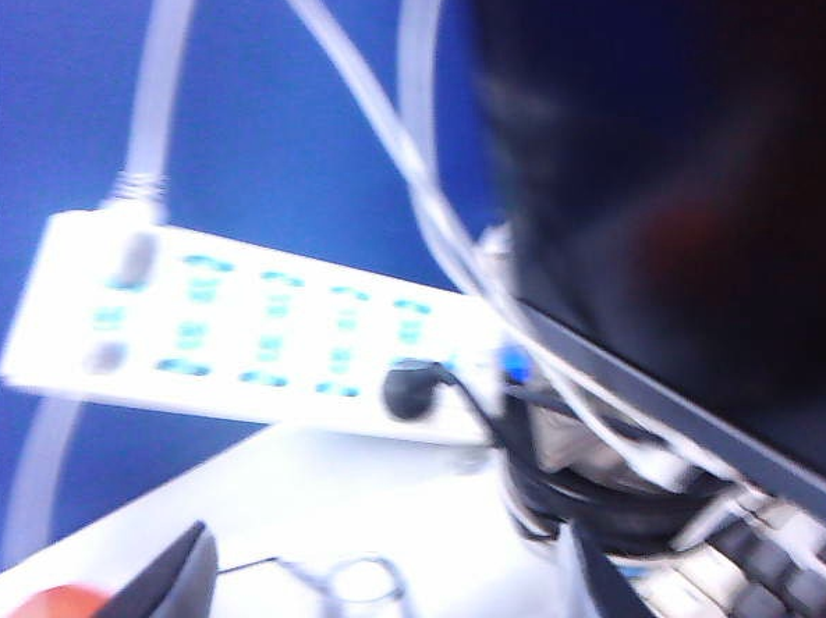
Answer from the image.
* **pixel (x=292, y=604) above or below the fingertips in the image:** below
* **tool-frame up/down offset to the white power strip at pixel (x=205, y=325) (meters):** down: 0.131
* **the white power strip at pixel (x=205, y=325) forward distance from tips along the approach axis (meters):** 0.234
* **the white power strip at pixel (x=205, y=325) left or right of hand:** left
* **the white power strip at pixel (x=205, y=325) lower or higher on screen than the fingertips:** higher
